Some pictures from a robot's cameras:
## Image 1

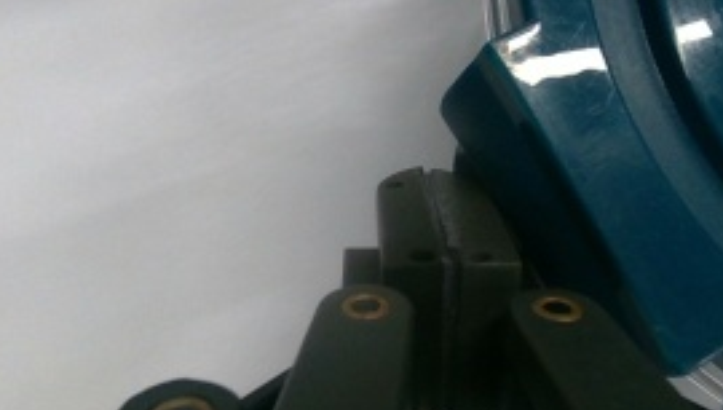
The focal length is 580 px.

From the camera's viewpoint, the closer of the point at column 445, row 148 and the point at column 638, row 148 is the point at column 638, row 148.
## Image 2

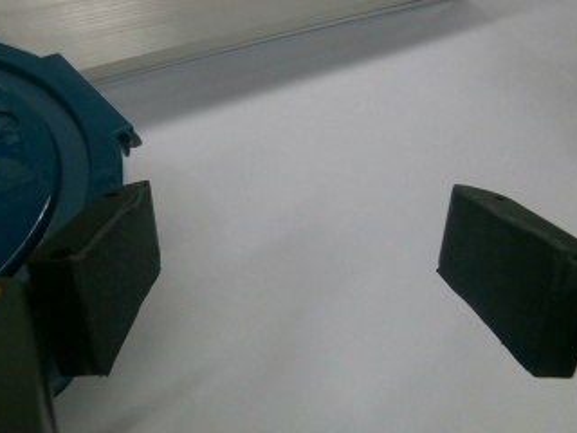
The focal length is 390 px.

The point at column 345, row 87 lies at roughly 28.0 cm from the camera.
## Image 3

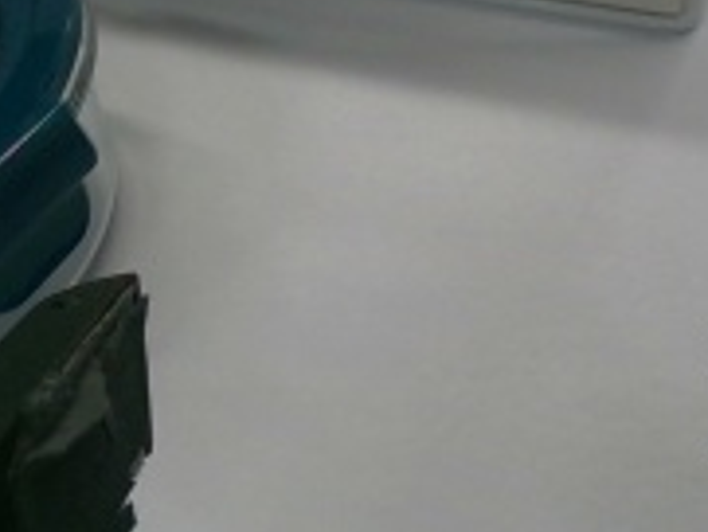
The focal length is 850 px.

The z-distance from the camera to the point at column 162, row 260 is 24.1 cm.
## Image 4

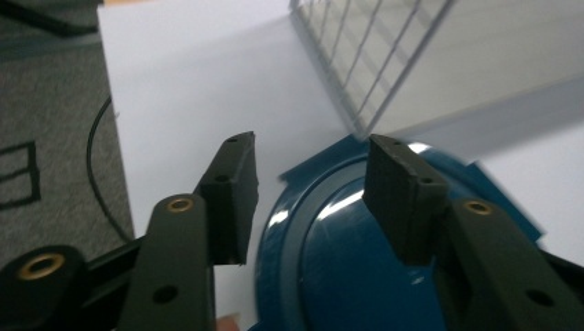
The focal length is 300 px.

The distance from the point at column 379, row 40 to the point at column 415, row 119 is 9.0 cm.
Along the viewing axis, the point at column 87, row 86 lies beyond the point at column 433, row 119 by 74.3 cm.
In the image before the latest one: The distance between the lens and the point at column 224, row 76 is 28.4 cm.
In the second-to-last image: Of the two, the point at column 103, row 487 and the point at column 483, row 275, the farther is the point at column 483, row 275.
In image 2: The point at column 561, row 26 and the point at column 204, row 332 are 44.6 cm apart.
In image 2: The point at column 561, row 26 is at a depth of 39.2 cm.
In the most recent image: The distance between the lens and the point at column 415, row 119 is 24.2 cm.
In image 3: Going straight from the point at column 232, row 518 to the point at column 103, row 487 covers 11.5 cm.
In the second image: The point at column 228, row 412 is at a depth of 15.6 cm.
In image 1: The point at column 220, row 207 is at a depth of 13.4 cm.
